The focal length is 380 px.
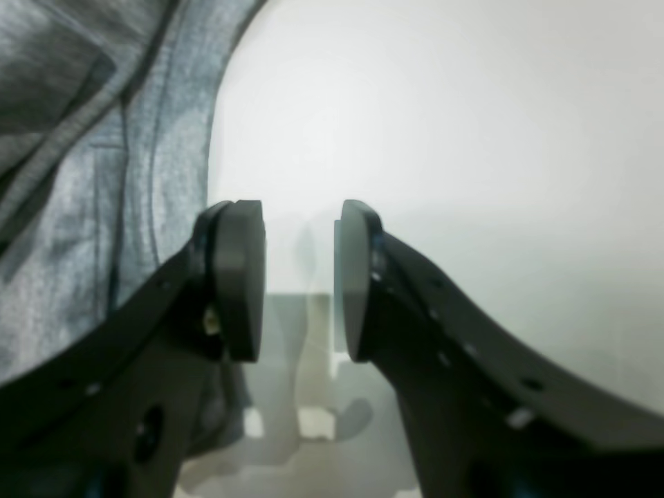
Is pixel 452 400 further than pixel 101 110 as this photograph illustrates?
No

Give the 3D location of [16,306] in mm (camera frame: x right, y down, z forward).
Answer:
(-100, 18, 116)

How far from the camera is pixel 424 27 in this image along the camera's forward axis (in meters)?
0.130

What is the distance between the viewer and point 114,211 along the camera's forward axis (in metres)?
0.118

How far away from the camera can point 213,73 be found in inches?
4.87

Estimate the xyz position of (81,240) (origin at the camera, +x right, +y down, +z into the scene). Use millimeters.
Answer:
(-77, -3, 114)

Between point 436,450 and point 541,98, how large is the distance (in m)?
0.123

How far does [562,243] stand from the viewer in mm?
140

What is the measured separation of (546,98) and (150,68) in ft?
0.441

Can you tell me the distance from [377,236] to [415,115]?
2.62 inches

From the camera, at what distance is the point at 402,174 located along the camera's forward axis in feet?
0.438

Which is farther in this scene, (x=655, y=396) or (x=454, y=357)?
(x=655, y=396)

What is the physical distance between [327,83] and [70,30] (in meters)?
0.074

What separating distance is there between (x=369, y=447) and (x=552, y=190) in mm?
116

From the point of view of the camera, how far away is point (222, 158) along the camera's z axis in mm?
129

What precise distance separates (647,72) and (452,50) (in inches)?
2.78

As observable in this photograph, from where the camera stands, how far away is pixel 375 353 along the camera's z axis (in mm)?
91

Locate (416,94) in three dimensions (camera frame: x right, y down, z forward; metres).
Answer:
(0.029, -0.053, 0.131)

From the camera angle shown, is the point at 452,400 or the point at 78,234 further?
the point at 78,234

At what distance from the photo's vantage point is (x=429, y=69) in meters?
0.131

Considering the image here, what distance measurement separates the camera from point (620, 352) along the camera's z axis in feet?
0.476
